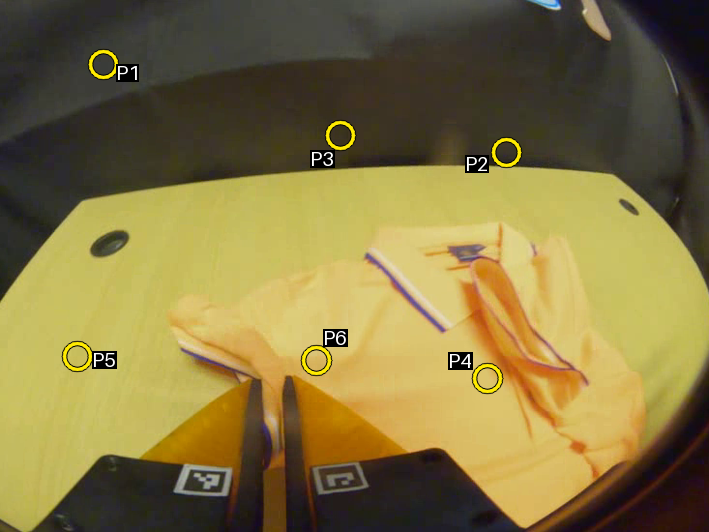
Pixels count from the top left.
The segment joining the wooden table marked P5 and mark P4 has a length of 33 cm.
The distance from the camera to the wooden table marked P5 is 17 cm.
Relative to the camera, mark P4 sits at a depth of 20 cm.
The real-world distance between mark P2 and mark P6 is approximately 49 cm.
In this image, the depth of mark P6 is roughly 21 cm.
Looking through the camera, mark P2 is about 47 cm away.
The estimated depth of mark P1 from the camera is 24 cm.
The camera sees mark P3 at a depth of 41 cm.
